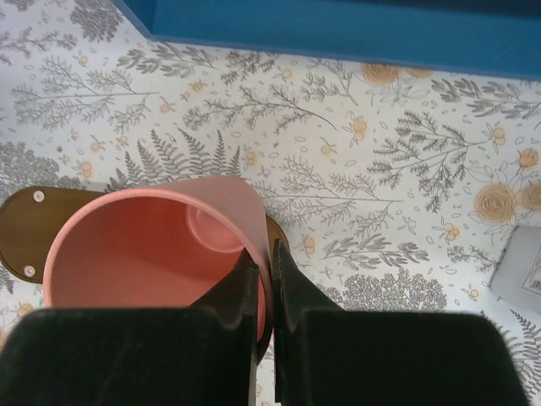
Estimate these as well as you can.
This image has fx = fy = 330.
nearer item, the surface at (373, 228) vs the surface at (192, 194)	surface at (192, 194)
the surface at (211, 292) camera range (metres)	0.090
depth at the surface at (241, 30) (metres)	0.338
